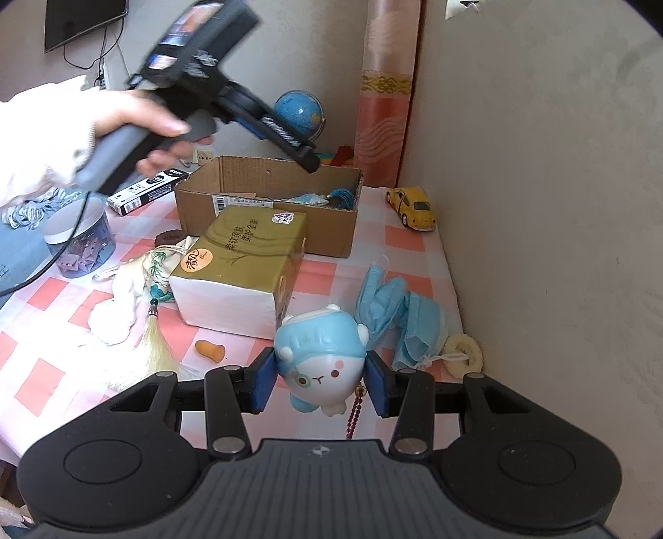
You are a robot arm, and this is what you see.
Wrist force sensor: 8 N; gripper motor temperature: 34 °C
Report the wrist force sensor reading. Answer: The wrist force sensor reads 8 N.
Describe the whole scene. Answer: A black two-jawed gripper reaches toward a cluttered table with a pink-and-white checked cloth, with a round blue-and-white toy between its jaws. Around it are a green and white box, an open cardboard box, a yellow toy car, blue face masks and a clear tub. At the upper left, a hand holds a dark handheld device with a cable.
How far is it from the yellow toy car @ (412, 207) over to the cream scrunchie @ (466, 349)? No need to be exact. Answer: 24 cm
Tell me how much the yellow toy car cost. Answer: Can't tell from the photo.
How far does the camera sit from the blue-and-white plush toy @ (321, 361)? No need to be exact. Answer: 12 cm
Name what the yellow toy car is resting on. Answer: The checked tablecloth.
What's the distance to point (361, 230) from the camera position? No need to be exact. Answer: 42 cm
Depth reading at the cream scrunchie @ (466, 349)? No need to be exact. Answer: 25 cm
